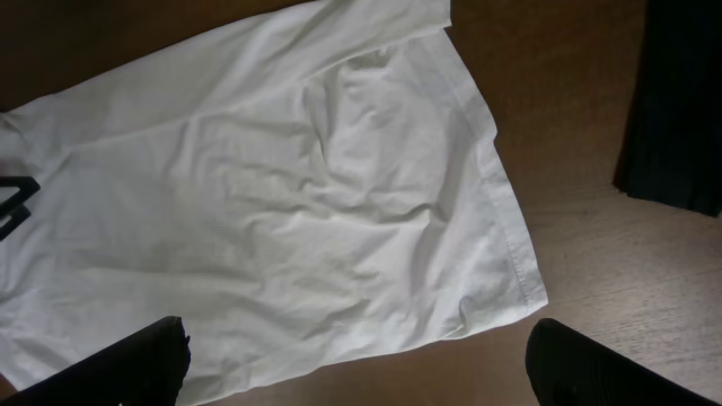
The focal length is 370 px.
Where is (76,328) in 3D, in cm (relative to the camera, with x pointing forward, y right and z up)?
(43.2, -33.6, -15.1)

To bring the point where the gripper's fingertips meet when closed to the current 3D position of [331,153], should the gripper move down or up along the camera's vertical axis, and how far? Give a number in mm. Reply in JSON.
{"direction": "up", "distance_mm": 79}

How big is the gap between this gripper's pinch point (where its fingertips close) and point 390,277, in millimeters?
256

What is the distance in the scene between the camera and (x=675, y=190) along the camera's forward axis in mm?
293

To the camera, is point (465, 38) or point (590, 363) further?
point (465, 38)

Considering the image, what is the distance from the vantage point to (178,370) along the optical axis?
0.091 m

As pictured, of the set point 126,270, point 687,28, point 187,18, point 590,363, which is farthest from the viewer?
point 126,270

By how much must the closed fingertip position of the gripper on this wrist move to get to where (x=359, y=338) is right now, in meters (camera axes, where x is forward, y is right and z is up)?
(0.262, 0.002, -0.099)

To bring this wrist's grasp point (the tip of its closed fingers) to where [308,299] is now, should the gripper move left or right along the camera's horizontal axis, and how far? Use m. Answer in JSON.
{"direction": "left", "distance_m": 0.049}

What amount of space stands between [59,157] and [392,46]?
14.73 inches

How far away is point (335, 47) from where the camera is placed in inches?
12.88

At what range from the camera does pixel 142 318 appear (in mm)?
412

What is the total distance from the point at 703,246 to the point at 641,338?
0.095 metres

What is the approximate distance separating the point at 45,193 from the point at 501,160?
1.591 feet

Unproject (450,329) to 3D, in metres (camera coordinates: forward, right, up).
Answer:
(0.339, 0.086, -0.119)

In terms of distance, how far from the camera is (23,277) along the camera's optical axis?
0.433 m

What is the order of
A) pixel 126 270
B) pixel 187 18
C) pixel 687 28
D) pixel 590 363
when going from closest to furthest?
pixel 590 363, pixel 687 28, pixel 187 18, pixel 126 270

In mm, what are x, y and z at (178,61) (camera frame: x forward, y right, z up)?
(354, -174, 137)

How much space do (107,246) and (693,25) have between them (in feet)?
1.893

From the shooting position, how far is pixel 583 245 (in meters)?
0.319

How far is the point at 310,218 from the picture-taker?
350mm

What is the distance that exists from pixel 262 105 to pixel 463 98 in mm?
185

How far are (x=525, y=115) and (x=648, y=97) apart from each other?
0.092 m

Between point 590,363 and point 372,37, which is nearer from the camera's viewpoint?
point 590,363

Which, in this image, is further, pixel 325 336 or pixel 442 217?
pixel 325 336

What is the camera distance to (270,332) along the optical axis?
379 mm

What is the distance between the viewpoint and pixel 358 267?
13.80 inches
